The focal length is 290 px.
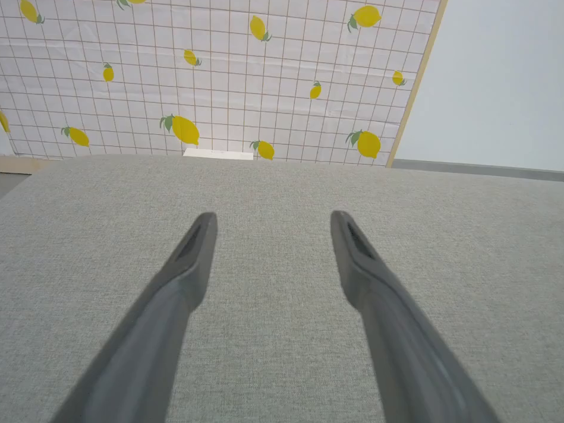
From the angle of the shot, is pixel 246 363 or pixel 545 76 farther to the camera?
pixel 545 76

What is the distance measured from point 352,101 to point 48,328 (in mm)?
823

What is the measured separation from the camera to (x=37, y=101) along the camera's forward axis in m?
0.744

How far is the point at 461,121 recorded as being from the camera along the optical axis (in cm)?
105.4

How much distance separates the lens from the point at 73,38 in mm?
667

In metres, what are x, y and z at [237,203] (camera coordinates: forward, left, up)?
(0.316, 0.049, 0.009)

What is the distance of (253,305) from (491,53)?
113.4 centimetres

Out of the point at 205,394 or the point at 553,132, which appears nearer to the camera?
the point at 205,394

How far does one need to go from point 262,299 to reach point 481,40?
1.095 metres

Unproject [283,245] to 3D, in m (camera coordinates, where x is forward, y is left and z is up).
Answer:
(0.273, -0.001, -0.030)

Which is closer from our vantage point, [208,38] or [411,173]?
[411,173]

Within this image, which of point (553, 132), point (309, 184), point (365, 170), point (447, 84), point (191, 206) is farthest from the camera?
point (553, 132)

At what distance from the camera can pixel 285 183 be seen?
36.7 centimetres

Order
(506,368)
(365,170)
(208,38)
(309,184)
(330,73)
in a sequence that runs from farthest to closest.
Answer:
(330,73) > (208,38) > (365,170) > (309,184) > (506,368)

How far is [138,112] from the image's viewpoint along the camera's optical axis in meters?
0.791

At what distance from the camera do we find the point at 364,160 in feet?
3.054

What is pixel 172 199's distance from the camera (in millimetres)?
312

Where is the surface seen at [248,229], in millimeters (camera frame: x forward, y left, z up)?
(284, 34, -17)

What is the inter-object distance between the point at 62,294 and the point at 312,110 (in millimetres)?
756

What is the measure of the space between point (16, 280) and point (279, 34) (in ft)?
2.397

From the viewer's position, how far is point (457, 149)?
1120 millimetres

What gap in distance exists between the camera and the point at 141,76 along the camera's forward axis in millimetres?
736

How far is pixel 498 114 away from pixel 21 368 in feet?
4.418
